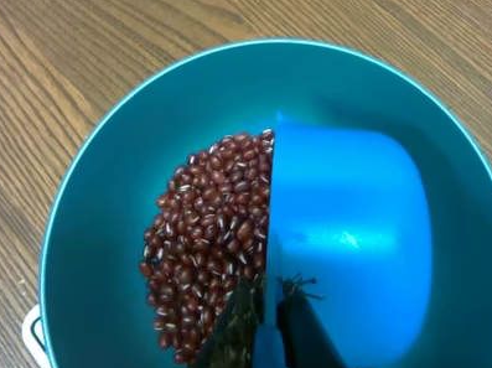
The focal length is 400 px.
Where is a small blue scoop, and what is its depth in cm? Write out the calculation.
Location: (350, 228)
Edges: (268, 241), (430, 256)
Apparent span = √((430 − 268)² + (256 − 241)²) = 163 px
Physical span ≈ 4.6 cm
Depth = focal length × physical span / apparent span = 400 × 4.6 / 163 = 11.3 cm
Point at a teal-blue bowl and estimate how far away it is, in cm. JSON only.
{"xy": [217, 96], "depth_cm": 18.3}
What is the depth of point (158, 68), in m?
0.272
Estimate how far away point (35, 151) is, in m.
0.252
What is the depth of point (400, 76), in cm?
15.9
